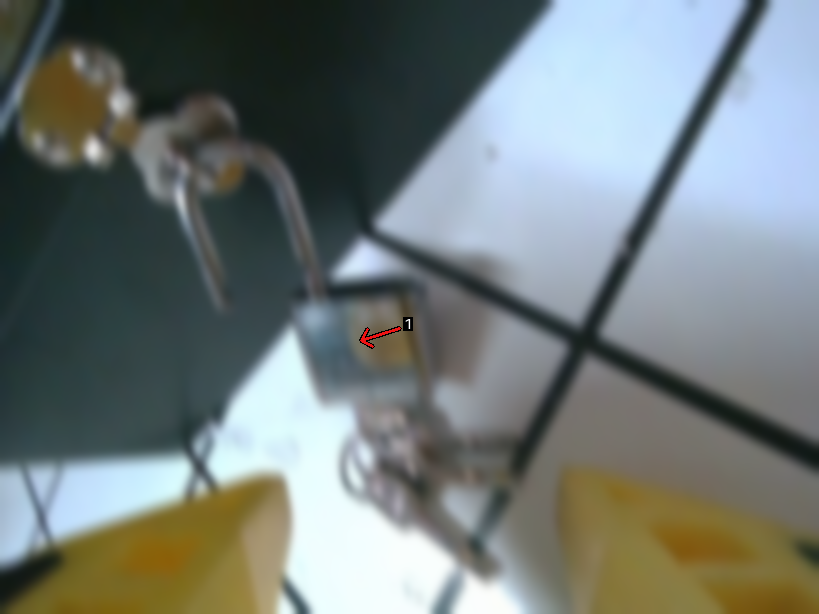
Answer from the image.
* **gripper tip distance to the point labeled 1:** 34mm
